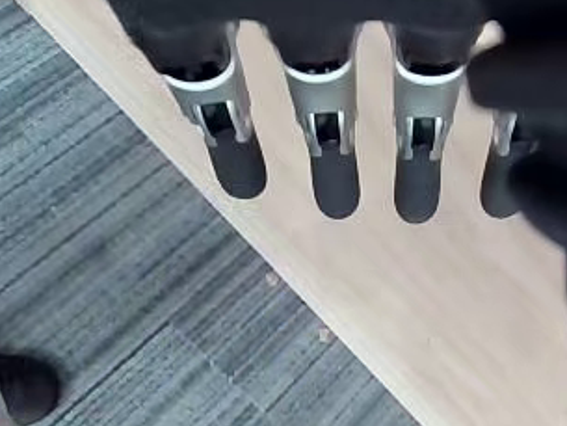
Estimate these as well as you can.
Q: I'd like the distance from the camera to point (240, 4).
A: 0.075 m
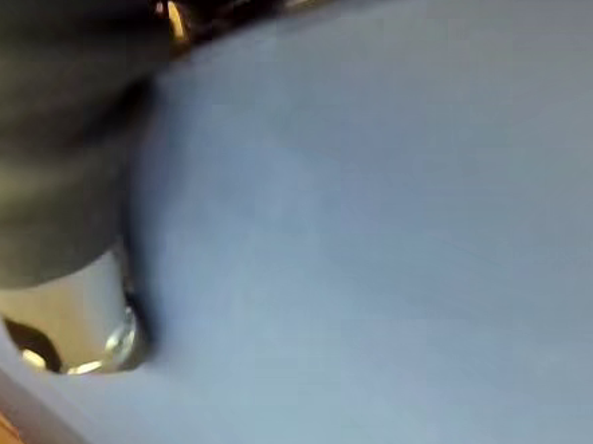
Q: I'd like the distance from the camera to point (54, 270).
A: 0.104 m
